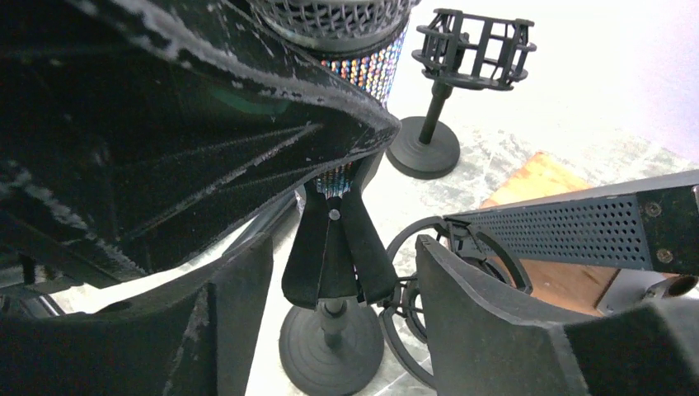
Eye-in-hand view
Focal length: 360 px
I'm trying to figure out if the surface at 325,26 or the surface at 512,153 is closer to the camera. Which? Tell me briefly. That would be the surface at 325,26.
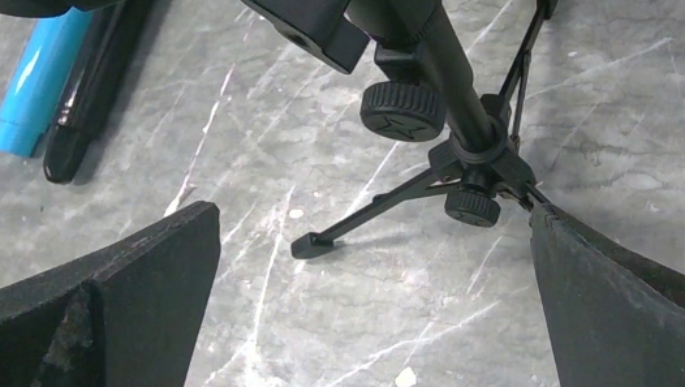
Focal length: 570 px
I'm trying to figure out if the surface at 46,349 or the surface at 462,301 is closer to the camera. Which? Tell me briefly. That would be the surface at 46,349.
